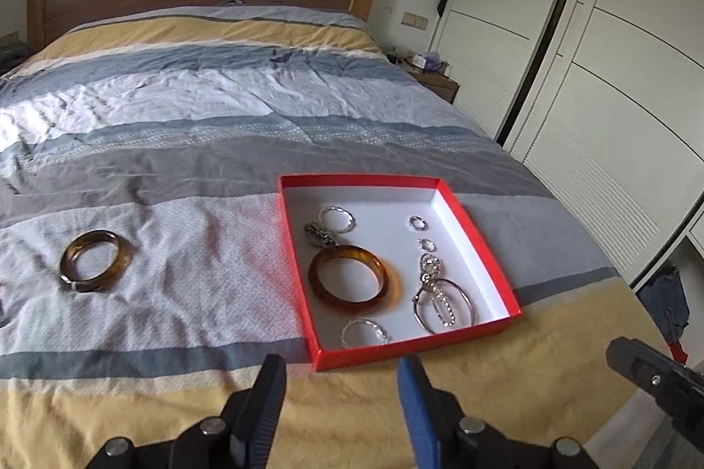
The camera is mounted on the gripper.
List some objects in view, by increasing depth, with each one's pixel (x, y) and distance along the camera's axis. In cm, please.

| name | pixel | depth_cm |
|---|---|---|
| brown bangle | [111, 274] | 25.7 |
| brown bangle | [327, 253] | 32.6 |
| silver hair clip | [317, 234] | 33.8 |
| red box | [383, 204] | 40.1 |
| wooden nightstand | [445, 87] | 155.2 |

